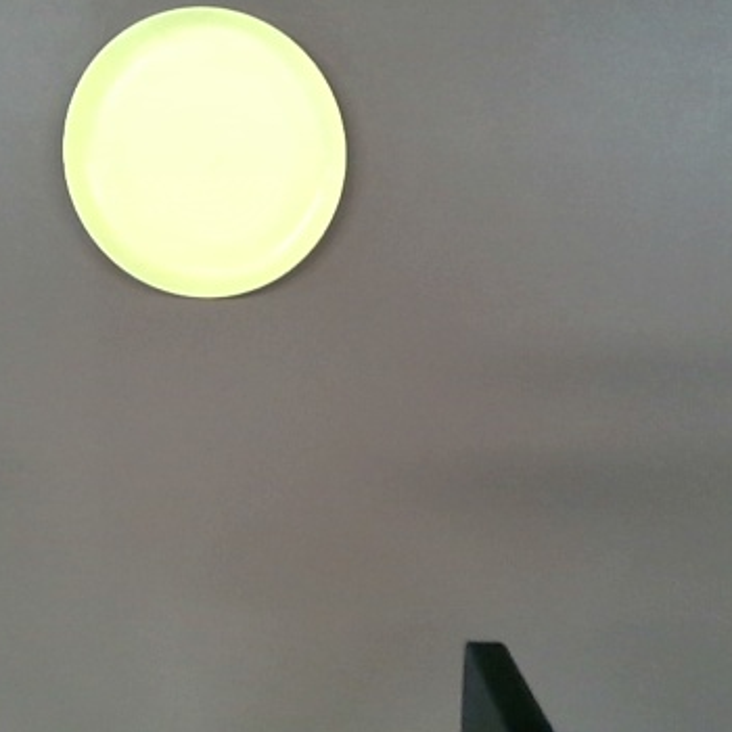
Prompt: If the gripper moves 600 mm in the direction it points, is it still short of the yellow plate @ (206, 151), or not? Yes or no?
Response: no

Prompt: Relative to the TCP, is the yellow plate off to the right? Yes or no?
Response: no

Prompt: How far above or below the gripper's pointing line is the yellow plate in the wrist camera image in mm?
Response: up by 159

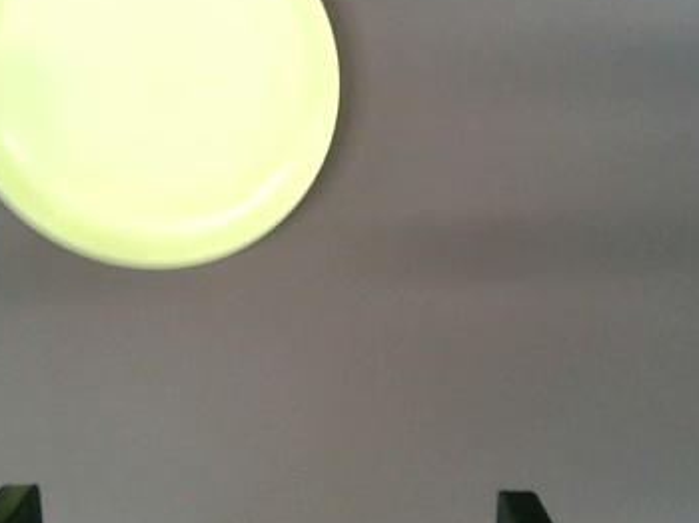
Prompt: If the gripper moves 110 mm in the direction it points, is it still short of the yellow plate @ (140, 70), or not? Yes or no?
Response: yes

Prompt: Relative to the TCP, is the yellow plate @ (140, 70) off to the right? Yes or no?
Response: no

Prompt: How far above or below the gripper's pointing line is the yellow plate @ (140, 70) in the wrist camera image in mm?
Response: up by 111

